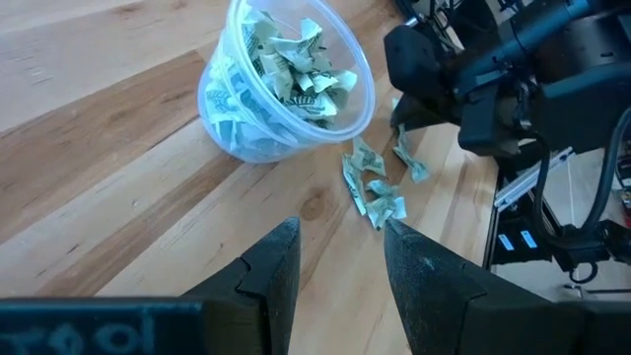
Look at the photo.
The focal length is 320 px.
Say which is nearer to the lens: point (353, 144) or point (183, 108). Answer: point (183, 108)
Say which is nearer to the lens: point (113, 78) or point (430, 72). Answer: point (113, 78)
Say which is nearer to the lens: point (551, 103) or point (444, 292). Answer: point (444, 292)
